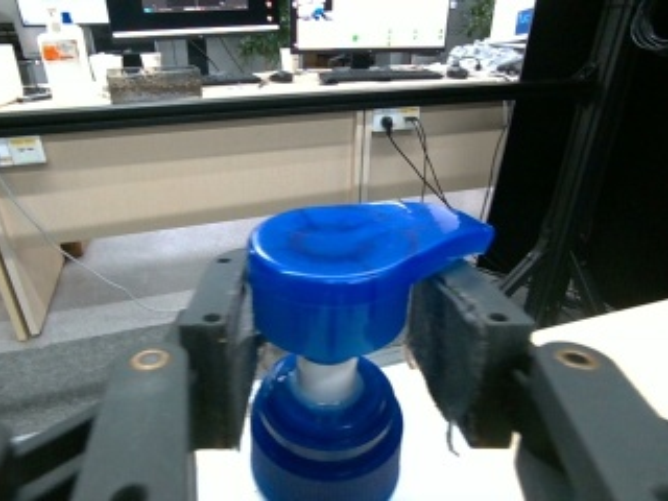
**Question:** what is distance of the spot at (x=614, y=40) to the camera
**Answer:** 1.16 metres.

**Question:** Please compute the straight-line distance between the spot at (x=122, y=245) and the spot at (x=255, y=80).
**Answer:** 1.08 metres.

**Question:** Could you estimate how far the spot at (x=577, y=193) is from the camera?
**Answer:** 1.33 metres.

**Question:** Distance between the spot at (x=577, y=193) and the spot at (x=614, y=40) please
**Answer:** 0.39 metres.

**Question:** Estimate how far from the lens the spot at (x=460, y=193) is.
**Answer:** 1.93 metres.

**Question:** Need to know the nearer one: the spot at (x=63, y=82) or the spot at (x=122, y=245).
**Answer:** The spot at (x=63, y=82).

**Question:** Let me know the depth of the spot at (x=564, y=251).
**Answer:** 1.41 metres.

